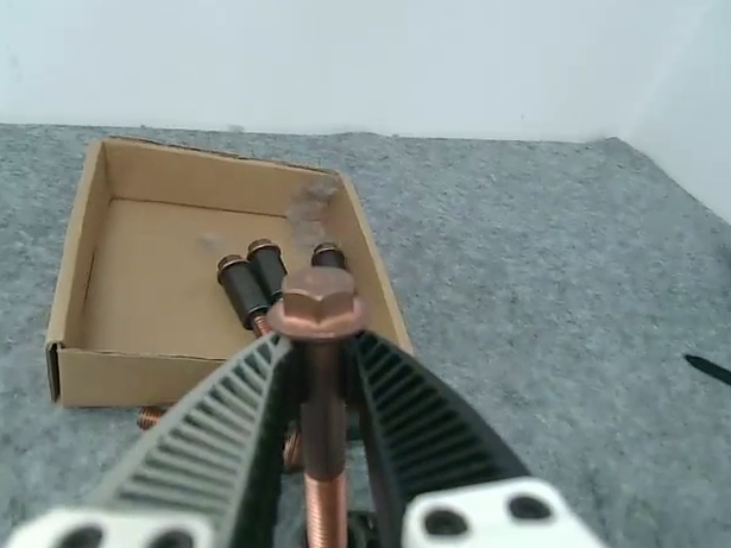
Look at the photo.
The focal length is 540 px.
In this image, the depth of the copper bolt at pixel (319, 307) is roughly 11.1 centimeters.
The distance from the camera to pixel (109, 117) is 47.8 centimeters.
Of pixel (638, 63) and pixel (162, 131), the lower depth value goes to pixel (162, 131).
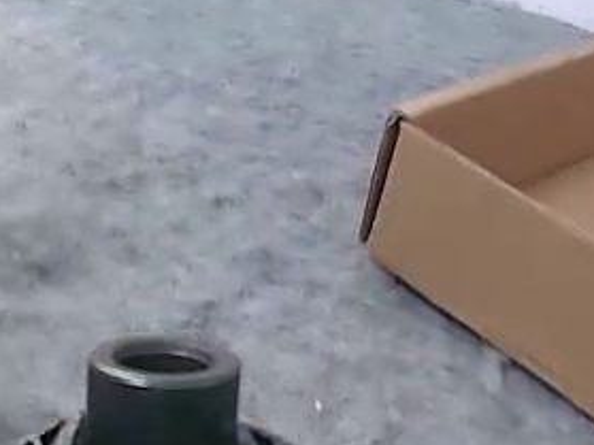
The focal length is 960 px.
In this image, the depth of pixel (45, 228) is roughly 25.2 centimeters.
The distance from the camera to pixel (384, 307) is 24.3 centimeters.
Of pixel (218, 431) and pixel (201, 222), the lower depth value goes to pixel (218, 431).
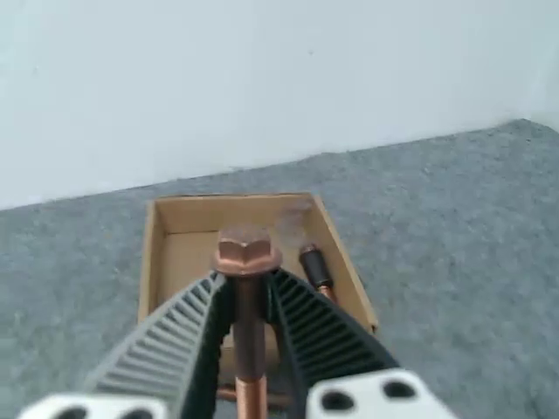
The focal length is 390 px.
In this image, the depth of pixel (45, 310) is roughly 27.0 centimeters.
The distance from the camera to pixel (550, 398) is 24.4 centimeters.
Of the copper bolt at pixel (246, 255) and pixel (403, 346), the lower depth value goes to the copper bolt at pixel (246, 255).
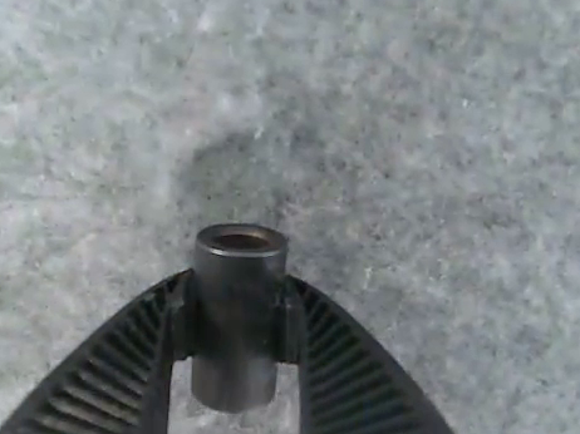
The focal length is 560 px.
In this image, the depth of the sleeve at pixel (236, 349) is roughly 11.4 centimeters.
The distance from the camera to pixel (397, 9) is 12.4 centimeters.
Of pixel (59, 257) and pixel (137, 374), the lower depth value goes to pixel (137, 374).
